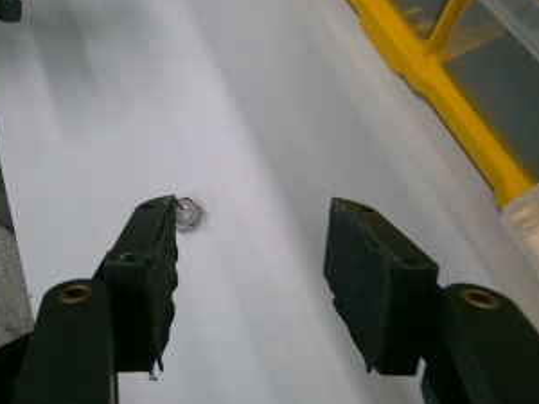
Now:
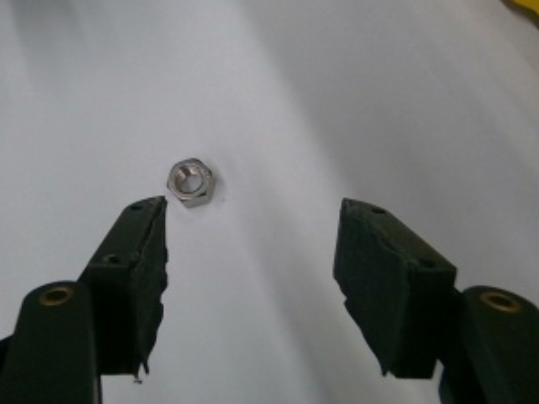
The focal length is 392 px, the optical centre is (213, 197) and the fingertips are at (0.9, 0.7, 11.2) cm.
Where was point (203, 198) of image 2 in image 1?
[193, 226]
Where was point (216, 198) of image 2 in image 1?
[202, 226]
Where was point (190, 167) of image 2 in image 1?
[183, 204]
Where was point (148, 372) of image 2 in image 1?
[162, 370]
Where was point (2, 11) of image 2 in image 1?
[36, 70]
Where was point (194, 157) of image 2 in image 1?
[186, 196]
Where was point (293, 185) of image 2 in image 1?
[259, 219]
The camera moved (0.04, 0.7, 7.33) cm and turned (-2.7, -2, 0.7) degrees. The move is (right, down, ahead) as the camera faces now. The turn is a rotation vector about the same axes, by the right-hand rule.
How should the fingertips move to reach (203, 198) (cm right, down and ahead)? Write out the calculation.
In image 1: (193, 226)
Lens distortion: small
With the camera's turn undone = (193, 226) rotated by (2.7, 2, -0.7) degrees = (207, 208)
Shift in y = 208 − 198 = 10 px
Pixels from centre = 208 − 197 = 11 px
Depth = (focal length × move down − pixels from centre × move ahead) / shift = (392 × 0.7 − 11 × 7.33) / 10 = (274.4 − 80.63) / 10 = 193.77 / 10 = 19.4 cm
Right of the camera = (x − centre x) × depth / focal length = (203 − 213) × 19.4 / 392 = -0.5 cm
Down from the camera = (y − centre y) × depth / focal length = (198 − 197) × 19.4 / 392 = 0.0 cm
From the fingertips = (right, down, depth) − fingertips = (-0.5, 0.0, 19.4) − (0.9, 0.7, 11.2) = (-1.4, -0.7, 8.2) cm
Between the fingers? no
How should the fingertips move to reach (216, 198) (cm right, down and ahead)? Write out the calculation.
In image 1: (202, 226)
Lens distortion: small
With the camera's turn undone = (202, 226) rotated by (2.7, 2, -0.7) degrees = (216, 208)
Shift in y = 208 − 198 = 10 px
Pixels from centre = 208 − 197 = 11 px
Depth = (focal length × move down − pixels from centre × move ahead) / shift = (392 × 0.7 − 11 × 7.33) / 10 = (274.4 − 80.63) / 10 = 193.77 / 10 = 19.4 cm
Right of the camera = (x − centre x) × depth / focal length = (216 − 213) × 19.4 / 392 = 0.1 cm
Down from the camera = (y − centre y) × depth / focal length = (198 − 197) × 19.4 / 392 = 0.0 cm
From the fingertips = (right, down, depth) − fingertips = (0.1, 0.0, 19.4) − (0.9, 0.7, 11.2) = (-0.8, -0.7, 8.2) cm
Between the fingers? no
